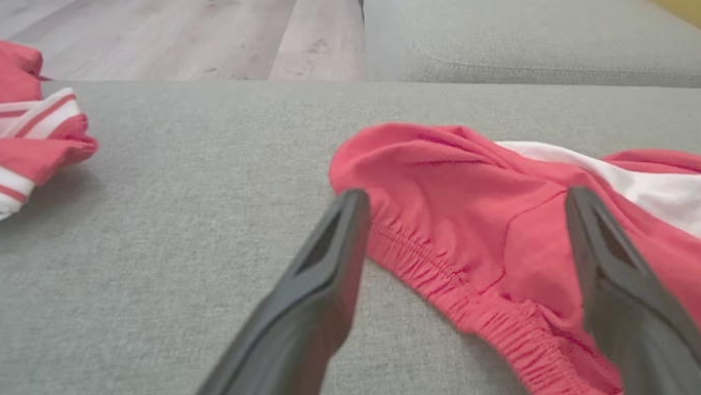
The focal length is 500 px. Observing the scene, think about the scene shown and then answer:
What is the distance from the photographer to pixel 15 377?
0.682 ft

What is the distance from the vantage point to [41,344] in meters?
0.218

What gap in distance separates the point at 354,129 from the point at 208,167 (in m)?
0.096

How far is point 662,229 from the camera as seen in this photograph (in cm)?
21.1

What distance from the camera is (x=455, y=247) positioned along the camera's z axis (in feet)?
0.759

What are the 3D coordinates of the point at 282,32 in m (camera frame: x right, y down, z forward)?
(-0.220, -0.547, 1.715)

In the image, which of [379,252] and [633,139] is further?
[633,139]

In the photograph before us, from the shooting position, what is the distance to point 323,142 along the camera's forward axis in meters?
0.336

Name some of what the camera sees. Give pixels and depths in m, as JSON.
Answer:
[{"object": "elastic waistband", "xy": [517, 345], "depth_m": 0.177}]

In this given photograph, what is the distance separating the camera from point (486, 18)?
26.64 inches

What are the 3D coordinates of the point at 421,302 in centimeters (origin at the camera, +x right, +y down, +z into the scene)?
(3.1, 4.6, 22.2)

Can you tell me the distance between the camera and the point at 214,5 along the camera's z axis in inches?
76.11

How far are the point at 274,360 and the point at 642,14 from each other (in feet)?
2.953

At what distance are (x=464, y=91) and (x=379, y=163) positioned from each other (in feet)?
0.680

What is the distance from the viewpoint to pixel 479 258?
233 millimetres

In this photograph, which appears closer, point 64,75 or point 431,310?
point 431,310

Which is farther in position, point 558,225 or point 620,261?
point 558,225

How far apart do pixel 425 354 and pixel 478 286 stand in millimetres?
41
